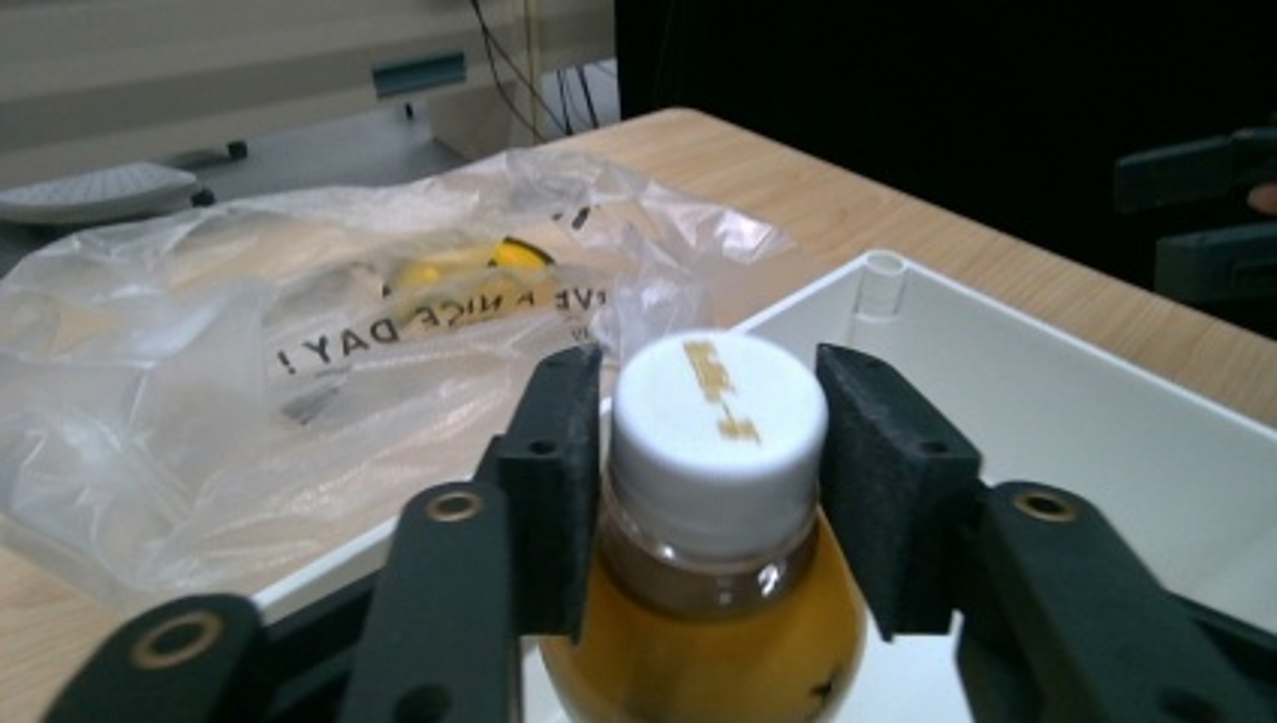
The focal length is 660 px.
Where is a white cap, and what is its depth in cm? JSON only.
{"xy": [706, 483], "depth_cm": 7.2}
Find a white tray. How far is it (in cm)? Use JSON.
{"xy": [1079, 426], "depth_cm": 25.0}
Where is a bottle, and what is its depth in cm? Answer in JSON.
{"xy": [724, 604], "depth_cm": 7.9}
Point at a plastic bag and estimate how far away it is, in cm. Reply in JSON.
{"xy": [272, 350], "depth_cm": 29.8}
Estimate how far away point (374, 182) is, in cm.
180.4
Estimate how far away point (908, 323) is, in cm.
29.1
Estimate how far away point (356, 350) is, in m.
0.32
